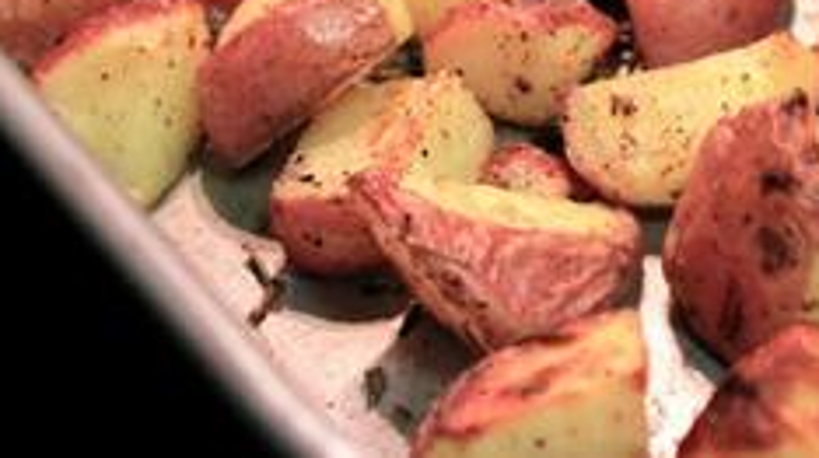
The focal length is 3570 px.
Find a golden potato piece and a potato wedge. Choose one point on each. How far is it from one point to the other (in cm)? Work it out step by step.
Golden potato piece: at (768, 235), depth: about 51.7 cm
Potato wedge: at (498, 256), depth: about 52.4 cm
Offset in the image plane: about 4.0 cm
Depth offset = 52.4 - 51.7 = 0.7 cm
Distance = sqrt(offset in the image plane^2 + depth offset^2) = sqrt(4.0^2 + 0.7^2) = 4.1 cm
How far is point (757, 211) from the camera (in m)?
0.517
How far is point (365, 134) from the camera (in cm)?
56.2
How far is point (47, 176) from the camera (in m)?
0.490
